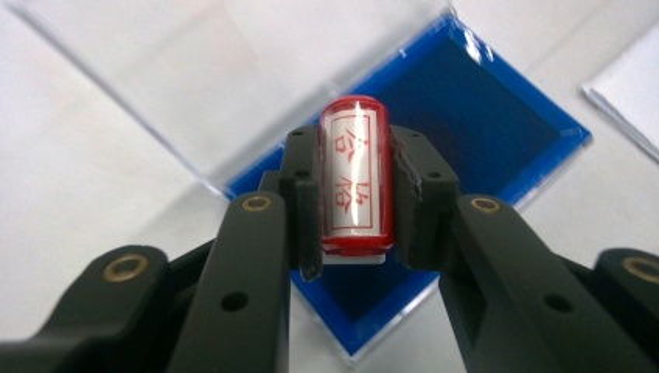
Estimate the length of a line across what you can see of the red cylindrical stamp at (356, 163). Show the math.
True size: about 4.8 cm
Endpoints: (355, 96), (358, 255)
Size in the image = sqrt((358 - 355)^2 + (255 - 96)^2) = 159 px
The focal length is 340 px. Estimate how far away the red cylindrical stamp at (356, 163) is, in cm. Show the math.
Depth = focal length * true size / size in the image = 340 * 4.8 / 159 = 10.3 cm
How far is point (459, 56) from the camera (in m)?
0.153
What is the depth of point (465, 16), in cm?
17.6
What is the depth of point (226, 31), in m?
0.180
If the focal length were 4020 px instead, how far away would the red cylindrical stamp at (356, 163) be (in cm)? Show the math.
Depth = focal length * true size / size in the image = 4020 * 4.8 / 159 = 121.4 cm
